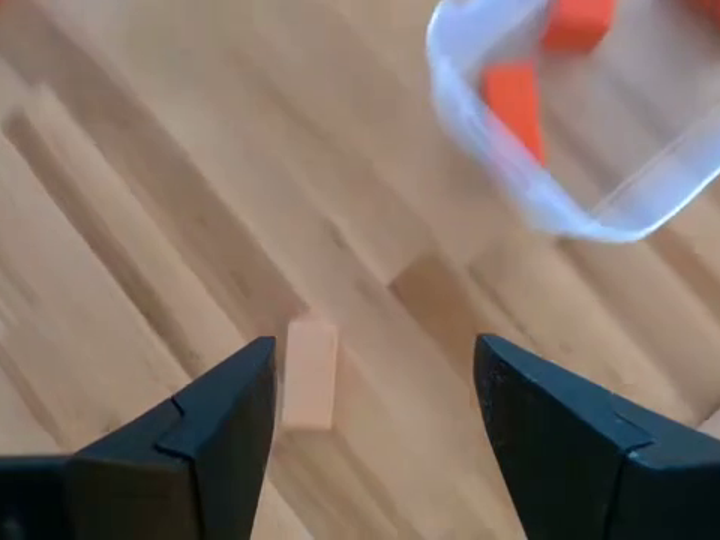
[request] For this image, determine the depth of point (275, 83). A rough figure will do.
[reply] Roughly 31cm from the viewpoint.
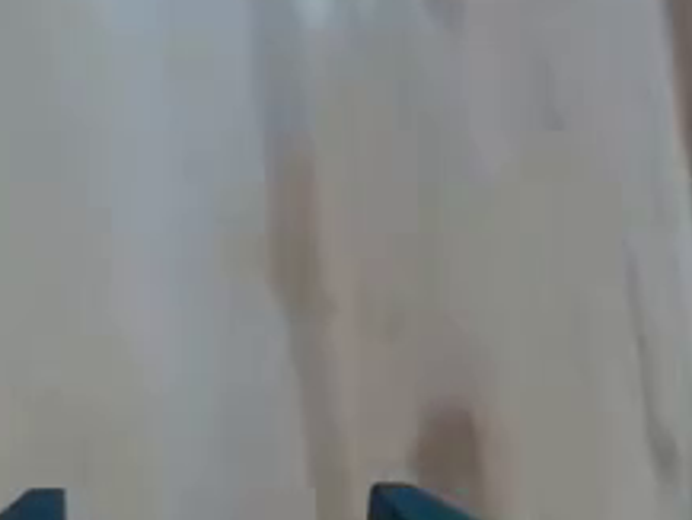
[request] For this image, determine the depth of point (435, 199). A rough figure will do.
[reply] Roughly 26cm from the viewpoint.
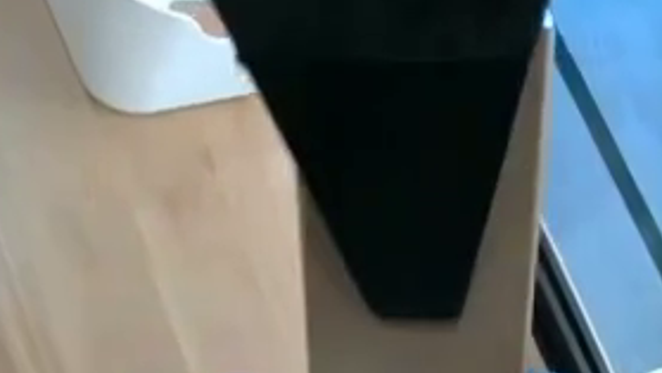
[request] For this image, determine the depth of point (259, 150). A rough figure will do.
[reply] Roughly 39cm from the viewpoint.
